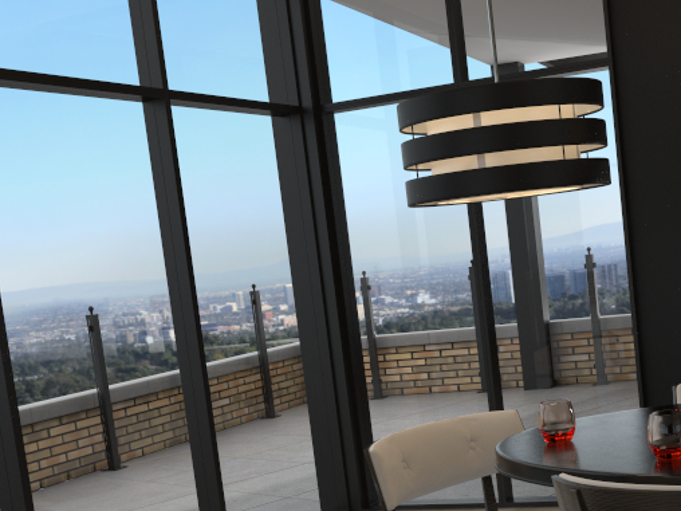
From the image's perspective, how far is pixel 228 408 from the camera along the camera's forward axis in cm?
520

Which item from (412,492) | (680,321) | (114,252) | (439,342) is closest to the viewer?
(412,492)

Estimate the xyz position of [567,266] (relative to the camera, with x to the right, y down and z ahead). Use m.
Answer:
(1.06, 0.05, 5.51)

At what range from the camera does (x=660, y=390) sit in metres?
5.34

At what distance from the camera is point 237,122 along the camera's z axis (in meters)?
5.54

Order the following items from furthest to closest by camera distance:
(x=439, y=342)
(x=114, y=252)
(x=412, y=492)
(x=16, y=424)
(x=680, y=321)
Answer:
(x=439, y=342) > (x=680, y=321) > (x=114, y=252) > (x=16, y=424) > (x=412, y=492)

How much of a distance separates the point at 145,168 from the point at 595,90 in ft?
7.80

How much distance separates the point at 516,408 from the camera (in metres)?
5.65

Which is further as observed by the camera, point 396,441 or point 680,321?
point 680,321

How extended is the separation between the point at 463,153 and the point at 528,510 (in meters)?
3.10

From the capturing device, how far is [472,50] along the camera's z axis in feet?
18.6

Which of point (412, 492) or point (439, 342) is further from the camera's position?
point (439, 342)

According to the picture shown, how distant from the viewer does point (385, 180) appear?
19.4ft

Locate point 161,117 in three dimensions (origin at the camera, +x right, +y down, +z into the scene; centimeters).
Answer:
(-72, -55, 498)

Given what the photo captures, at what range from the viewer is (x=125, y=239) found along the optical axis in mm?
4717

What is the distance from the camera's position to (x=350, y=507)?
19.5 ft

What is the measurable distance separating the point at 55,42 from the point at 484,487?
2306 millimetres

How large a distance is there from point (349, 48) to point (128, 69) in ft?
4.68

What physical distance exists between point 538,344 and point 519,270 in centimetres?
36

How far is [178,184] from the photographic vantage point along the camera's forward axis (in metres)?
4.98

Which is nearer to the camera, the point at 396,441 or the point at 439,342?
the point at 396,441

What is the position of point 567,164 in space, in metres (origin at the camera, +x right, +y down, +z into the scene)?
(0.55, -0.22, 2.88)

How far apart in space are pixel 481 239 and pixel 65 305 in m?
2.14
